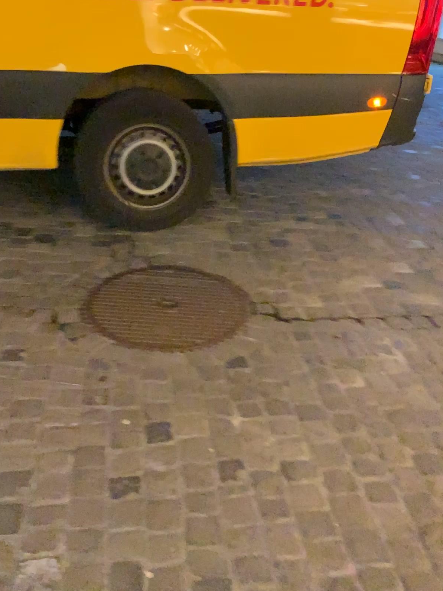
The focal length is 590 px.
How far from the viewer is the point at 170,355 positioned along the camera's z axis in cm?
221

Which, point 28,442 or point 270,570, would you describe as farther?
point 28,442

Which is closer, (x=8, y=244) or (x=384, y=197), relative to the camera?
(x=8, y=244)

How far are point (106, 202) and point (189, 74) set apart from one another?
84 cm

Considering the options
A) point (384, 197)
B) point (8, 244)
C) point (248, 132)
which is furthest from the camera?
point (384, 197)

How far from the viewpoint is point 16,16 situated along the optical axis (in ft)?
8.18

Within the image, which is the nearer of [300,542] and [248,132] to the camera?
[300,542]

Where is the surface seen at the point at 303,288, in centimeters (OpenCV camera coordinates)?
(38, -3, 273)

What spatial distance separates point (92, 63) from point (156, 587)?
2.18 metres

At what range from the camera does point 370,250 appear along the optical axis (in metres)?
3.13

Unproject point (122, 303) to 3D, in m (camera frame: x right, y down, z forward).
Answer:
(-0.42, 0.03, 2.54)

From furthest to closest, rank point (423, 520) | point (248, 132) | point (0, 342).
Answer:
point (248, 132) > point (0, 342) > point (423, 520)

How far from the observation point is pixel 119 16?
8.49 feet

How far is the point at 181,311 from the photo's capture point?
8.23 feet

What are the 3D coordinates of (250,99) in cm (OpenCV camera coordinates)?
(15, -100, 305)

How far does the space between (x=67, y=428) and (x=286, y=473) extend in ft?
2.23

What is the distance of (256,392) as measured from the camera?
2.03 m

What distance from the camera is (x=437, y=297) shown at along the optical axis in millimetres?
2732

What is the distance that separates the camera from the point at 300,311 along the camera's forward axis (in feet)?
8.39

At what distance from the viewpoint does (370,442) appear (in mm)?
1828

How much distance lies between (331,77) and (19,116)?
1529mm

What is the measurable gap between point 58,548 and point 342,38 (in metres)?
2.58

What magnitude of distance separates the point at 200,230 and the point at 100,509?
1.92 meters
